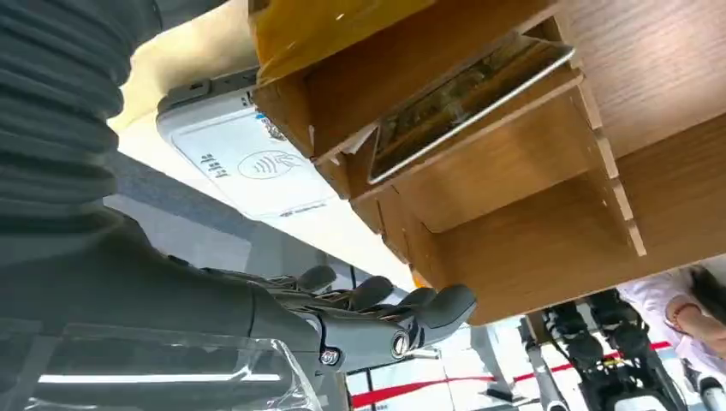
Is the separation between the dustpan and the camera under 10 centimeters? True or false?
No dustpan in view
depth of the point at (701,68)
16.1 centimeters
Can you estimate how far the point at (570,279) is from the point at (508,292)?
3.2 centimeters
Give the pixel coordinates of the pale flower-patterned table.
No pale flower-patterned table visible
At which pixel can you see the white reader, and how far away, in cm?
(249,162), 22.3 centimeters
